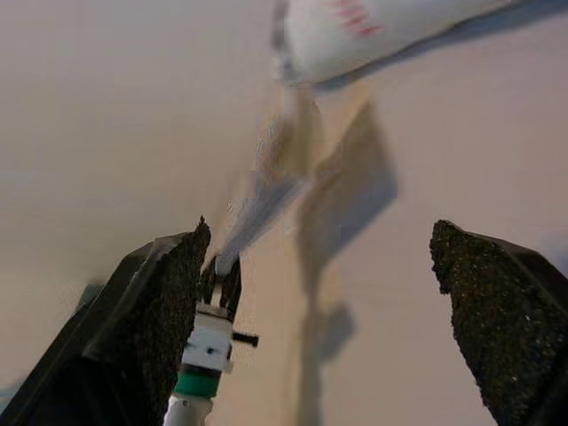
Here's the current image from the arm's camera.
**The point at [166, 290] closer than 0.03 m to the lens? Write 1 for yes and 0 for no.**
0

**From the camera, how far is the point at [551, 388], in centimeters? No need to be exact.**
Roughly 6 cm.

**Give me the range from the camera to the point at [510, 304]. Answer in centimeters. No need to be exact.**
7 cm, roughly.

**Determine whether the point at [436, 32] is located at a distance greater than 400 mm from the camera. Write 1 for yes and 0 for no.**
0

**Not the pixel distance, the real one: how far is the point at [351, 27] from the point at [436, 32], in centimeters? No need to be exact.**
Roughly 6 cm in a straight line.

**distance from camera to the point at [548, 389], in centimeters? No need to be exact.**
Somewhere near 6 cm.

